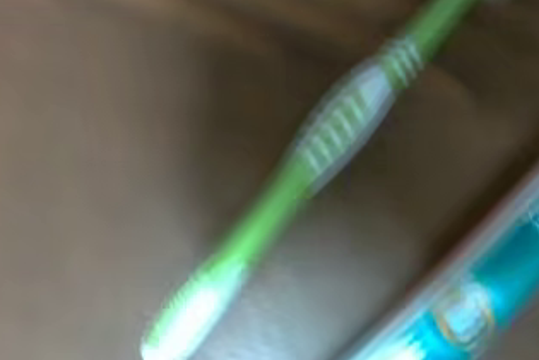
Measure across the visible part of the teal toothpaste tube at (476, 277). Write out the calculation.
Real span ≈ 2.6 cm
Edges: (452, 253), (514, 316)
Apparent span = √((514 - 452)² + (316 - 253)²) = 88 px
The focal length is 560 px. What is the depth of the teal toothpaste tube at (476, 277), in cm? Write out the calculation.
Depth = focal length × real span / apparent span = 560 × 2.6 / 88 = 16.5 cm
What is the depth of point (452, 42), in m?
0.168
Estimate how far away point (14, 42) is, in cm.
17.5
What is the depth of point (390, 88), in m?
0.170
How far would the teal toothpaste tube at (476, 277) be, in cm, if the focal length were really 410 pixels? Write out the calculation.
Depth = focal length × real span / apparent span = 410 × 2.6 / 88 = 12.1 cm
